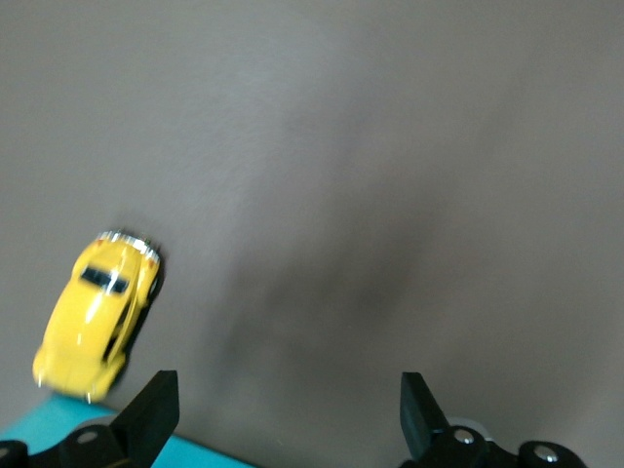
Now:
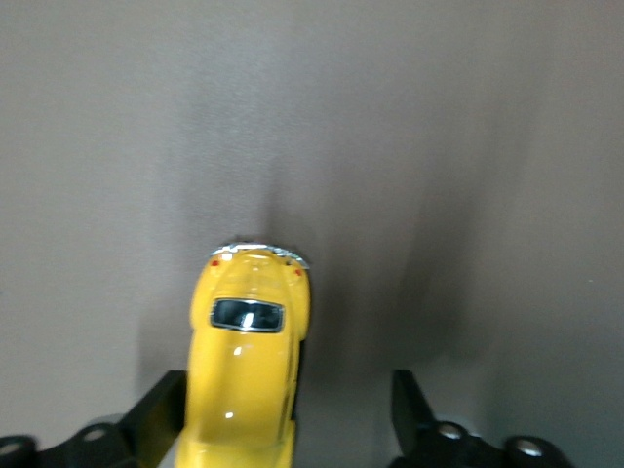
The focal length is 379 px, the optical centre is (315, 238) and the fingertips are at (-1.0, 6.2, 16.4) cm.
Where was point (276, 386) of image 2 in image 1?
[107, 327]
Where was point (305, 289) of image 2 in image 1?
[152, 274]
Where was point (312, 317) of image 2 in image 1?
[157, 294]
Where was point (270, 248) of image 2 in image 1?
[139, 242]
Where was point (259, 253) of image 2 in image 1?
[130, 244]
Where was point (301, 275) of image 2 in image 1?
[152, 265]
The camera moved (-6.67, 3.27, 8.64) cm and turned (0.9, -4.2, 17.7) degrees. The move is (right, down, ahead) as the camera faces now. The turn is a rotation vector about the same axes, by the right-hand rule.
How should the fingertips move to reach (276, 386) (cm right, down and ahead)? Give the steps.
In image 1: (107, 327)
Lens distortion: small
Corrected for the turn = (107, 327) rotated by (-0.9, 4.2, -17.7) degrees = (177, 383)
Parallax in x = 177 − 276 = -99 px
Pixels from centre = 177 − 315 = -138 px
Depth = (focal length × move right − pixels from centre × move ahead) ÷ parallax = (379 × (-6.67) − (-138) × 8.64) ÷ (-99) = (-2527.93 − (-1192.32)) ÷ (-99) = -1335.61 ÷ (-99) = 13.5 cm
Right of the camera = (x − centre x) × depth ÷ focal length = (276 − 315) × 13.5 ÷ 379 = -1.4 cm
Down from the camera = (y − centre y) × depth ÷ focal length = (386 − 238) × 13.5 ÷ 379 = 5.3 cm
Offset = (right, down, depth) − fingertips = (-1.4, 5.3, 13.5) − (-1.0, 6.2, 16.4) = (-0.4, -0.9, -2.9) cm
If I closed now, would that point be between the fingertips? maybe
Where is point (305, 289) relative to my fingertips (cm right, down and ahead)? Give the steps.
In image 1: (152, 274)
Lens distortion: small
Corrected for the turn = (152, 274) rotated by (-0.9, 4.2, -17.7) degrees = (202, 321)
Parallax in x = 202 − 305 = -103 px
Pixels from centre = 202 − 315 = -113 px
Depth = (focal length × move right − pixels from centre × move ahead) ÷ parallax = (379 × (-6.67) − (-113) × 8.64) ÷ (-103) = (-2527.93 − (-976.32)) ÷ (-103) = -1551.61 ÷ (-103) = 15.1 cm
Right of the camera = (x − centre x) × depth ÷ focal length = (305 − 315) × 15.1 ÷ 379 = -0.4 cm
Down from the camera = (y − centre y) × depth ÷ focal length = (289 − 238) × 15.1 ÷ 379 = 2.0 cm
Offset = (right, down, depth) − fingertips = (-0.4, 2.0, 15.1) − (-1.0, 6.2, 16.4) = (0.6, -4.2, -1.3) cm
If I closed now, would that point be between the fingertips? no
